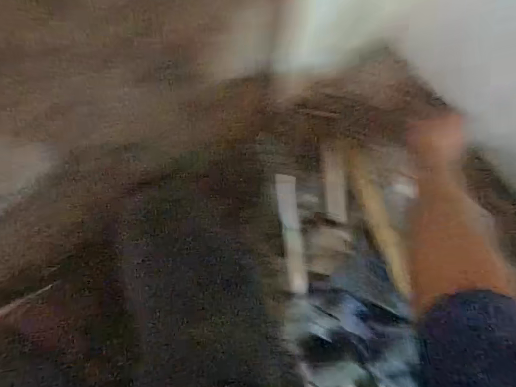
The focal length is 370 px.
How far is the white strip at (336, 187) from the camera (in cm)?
63.8
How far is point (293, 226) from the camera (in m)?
0.66
